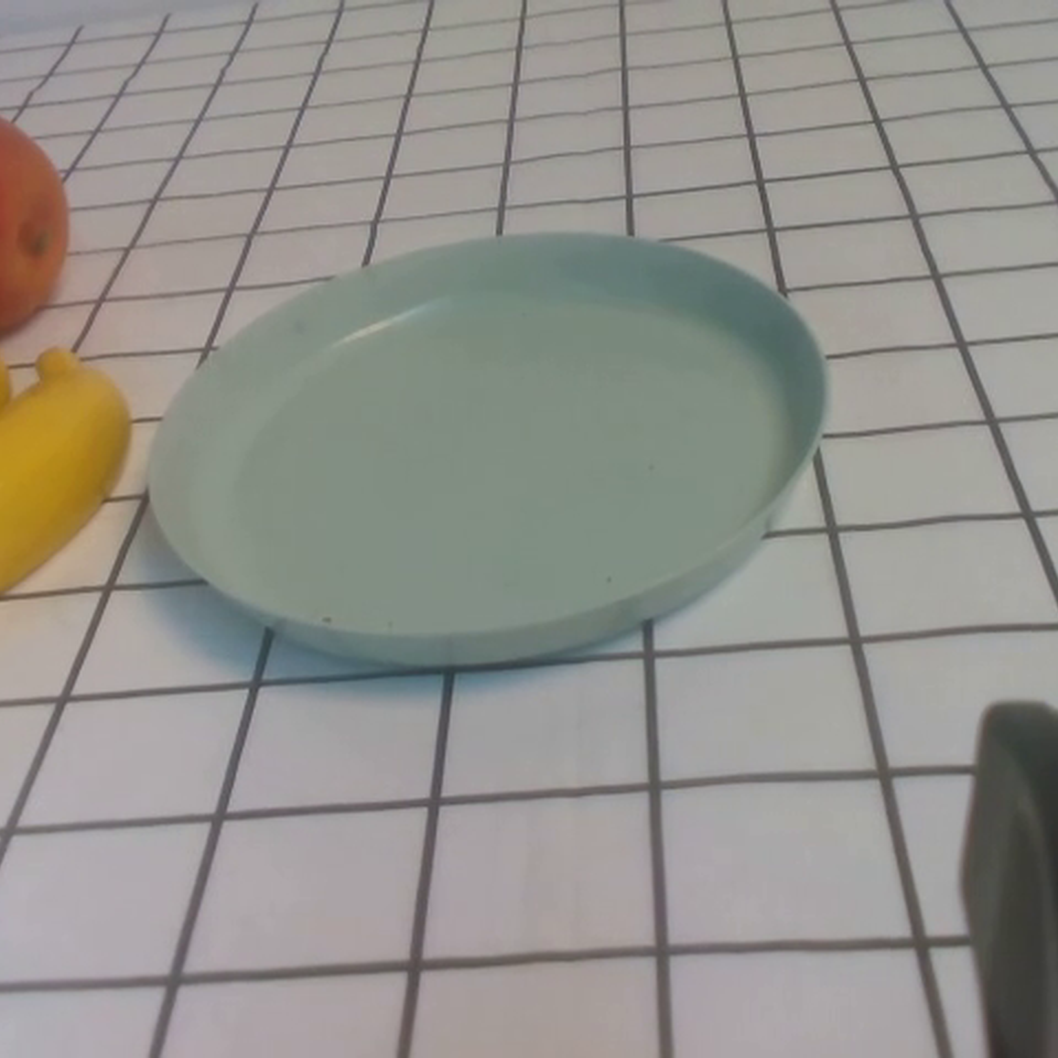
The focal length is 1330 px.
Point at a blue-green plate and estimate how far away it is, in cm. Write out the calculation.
Location: (488, 441)
Endpoints: (154, 512), (828, 389)
Size in the image = sqrt((828 - 154)^2 + (512 - 389)^2) = 685 px
Actual size ≈ 18.7 cm
Distance = focal length * actual size / size in the image = 1330 * 18.7 / 685 = 36.3 cm
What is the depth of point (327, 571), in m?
0.356
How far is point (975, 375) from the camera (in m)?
0.388
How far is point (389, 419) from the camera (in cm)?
40.6
